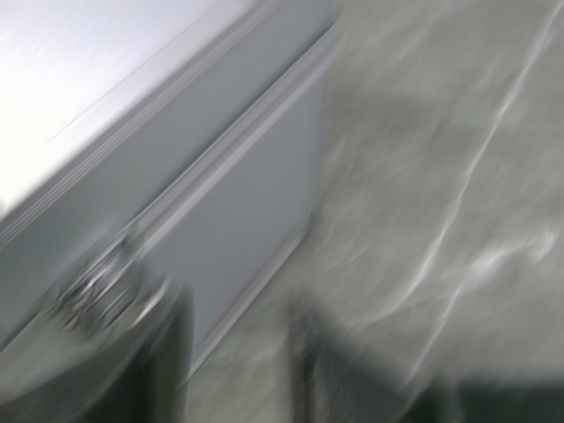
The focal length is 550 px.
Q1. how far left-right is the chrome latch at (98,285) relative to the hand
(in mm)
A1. Left: 39 mm

